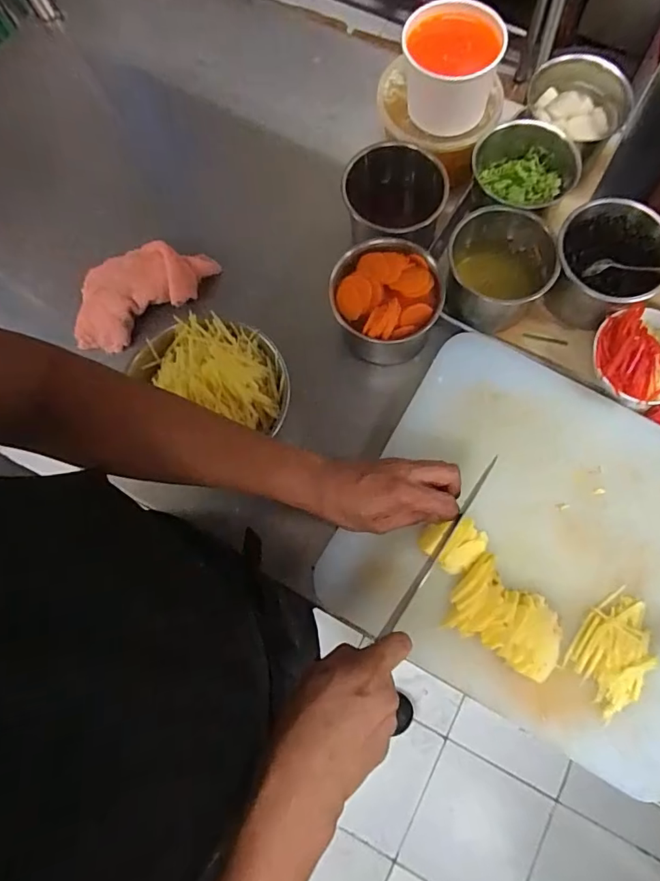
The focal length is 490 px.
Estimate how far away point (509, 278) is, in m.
0.516
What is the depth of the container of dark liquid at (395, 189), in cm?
60.3
